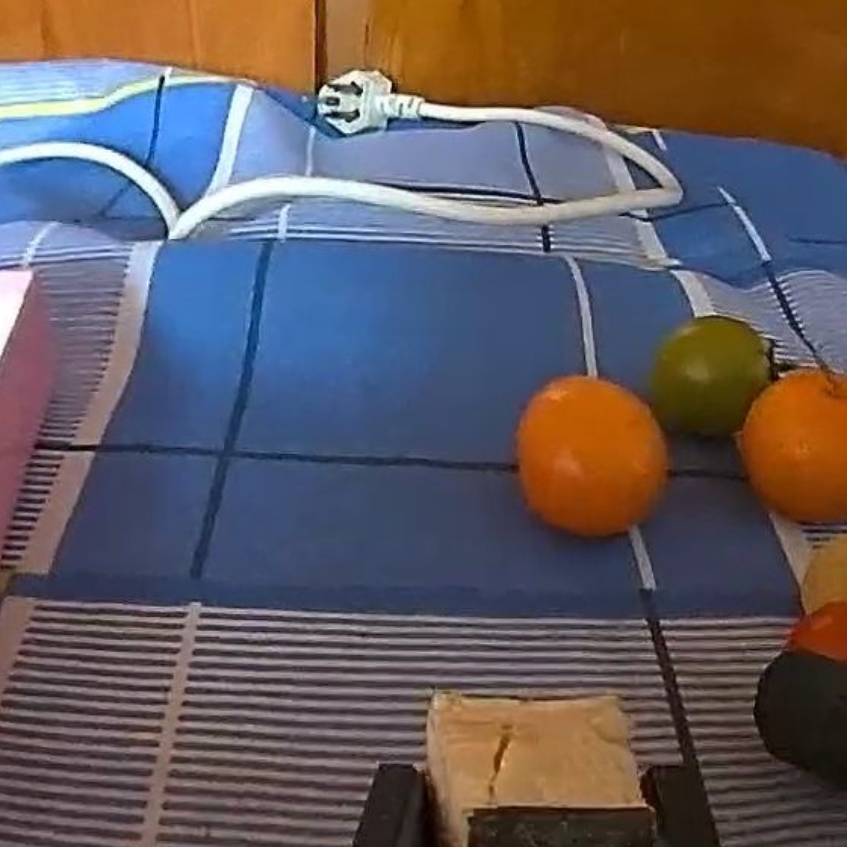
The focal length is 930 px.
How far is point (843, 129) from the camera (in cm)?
45.5
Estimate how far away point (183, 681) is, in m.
0.164
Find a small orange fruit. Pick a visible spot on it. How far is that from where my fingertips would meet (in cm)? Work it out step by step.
Where the fingertips would meet: pixel (524, 788), depth ≈ 13.1 cm
Small orange fruit: pixel (589, 439), depth ≈ 19.7 cm
Ahead = object depth - fingertip depth = 19.7 - 13.1 = 6.6 cm
Right of the fingertips ≈ 1.4 cm
Down from the fingertips ≈ -5.8 cm
Straight-line distance = √(ahead² + right² + down²) = √(6.6² + 1.4² + (-5.8)²) = 8.9 cm
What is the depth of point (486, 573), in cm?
19.7
